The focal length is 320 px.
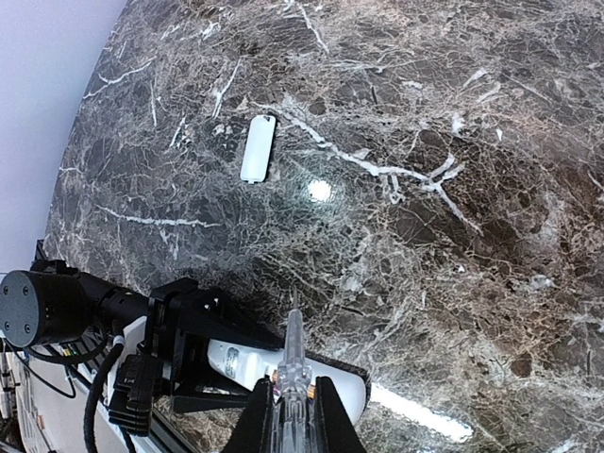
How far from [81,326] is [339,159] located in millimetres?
242

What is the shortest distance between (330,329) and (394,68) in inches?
8.20

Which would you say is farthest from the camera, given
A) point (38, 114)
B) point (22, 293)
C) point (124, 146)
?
point (38, 114)

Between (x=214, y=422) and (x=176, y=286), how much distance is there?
152mm

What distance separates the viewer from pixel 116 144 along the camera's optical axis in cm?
43.0

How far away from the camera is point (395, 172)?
21.9cm

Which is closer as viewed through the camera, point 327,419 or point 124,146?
point 327,419

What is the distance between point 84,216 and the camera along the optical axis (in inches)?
18.32

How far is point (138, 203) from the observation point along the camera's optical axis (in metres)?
0.375

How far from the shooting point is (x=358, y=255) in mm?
227

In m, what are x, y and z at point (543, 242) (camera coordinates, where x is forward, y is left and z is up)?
(0.163, -0.159, -0.009)

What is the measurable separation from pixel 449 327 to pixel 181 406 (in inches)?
8.22

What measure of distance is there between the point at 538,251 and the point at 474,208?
0.173ft

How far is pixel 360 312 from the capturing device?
22.2 centimetres

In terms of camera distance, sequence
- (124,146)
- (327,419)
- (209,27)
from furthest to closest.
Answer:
(124,146), (209,27), (327,419)

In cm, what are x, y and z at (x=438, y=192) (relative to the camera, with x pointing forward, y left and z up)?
(20.3, -9.8, 2.4)

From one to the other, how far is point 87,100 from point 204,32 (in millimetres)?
362

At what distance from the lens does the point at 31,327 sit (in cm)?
16.6

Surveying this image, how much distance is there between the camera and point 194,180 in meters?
0.323

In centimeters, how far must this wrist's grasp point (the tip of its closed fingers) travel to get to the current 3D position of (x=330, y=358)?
14.5

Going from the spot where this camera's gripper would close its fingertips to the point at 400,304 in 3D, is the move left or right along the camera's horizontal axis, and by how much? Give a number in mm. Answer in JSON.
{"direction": "right", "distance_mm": 73}

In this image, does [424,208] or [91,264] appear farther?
[91,264]

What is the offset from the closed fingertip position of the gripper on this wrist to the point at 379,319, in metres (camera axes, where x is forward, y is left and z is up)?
(0.120, -0.060, -0.012)

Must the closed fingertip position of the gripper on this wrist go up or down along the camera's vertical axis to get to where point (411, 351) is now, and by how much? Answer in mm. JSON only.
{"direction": "down", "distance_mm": 32}

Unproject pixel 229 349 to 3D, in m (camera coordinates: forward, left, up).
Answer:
(0.252, 0.052, -0.101)

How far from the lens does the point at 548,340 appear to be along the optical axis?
15.3 centimetres

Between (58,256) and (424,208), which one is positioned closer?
(424,208)
